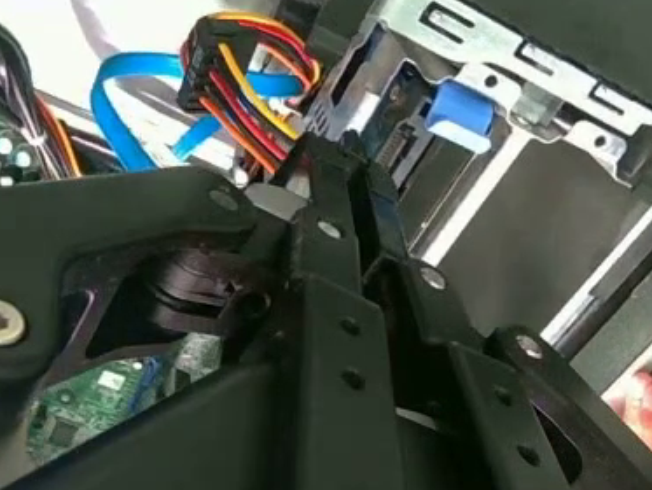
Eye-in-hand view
The point at x=579, y=62 lies at roughly 15.6 cm from the camera.
In terms of distance to the camera, between the point at x=642, y=294 and the point at x=121, y=305 the larger belongs to the point at x=642, y=294.
Between the point at x=504, y=114 and the point at x=387, y=450, the greater distance from the camera belongs to the point at x=504, y=114.
Looking at the point at x=345, y=352 and the point at x=217, y=336, the camera sits closer to the point at x=345, y=352.
The point at x=121, y=305 and the point at x=579, y=62 are 11.4 cm apart.
A string stretched from the point at x=642, y=294 to the point at x=387, y=450 would measure 14.4 cm.
